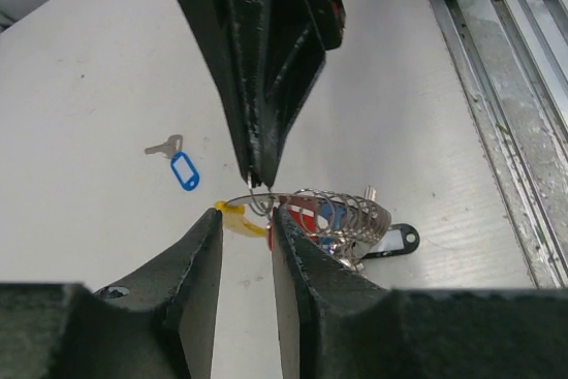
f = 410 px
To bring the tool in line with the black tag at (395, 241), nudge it right.
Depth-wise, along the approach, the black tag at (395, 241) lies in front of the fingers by 66 mm.
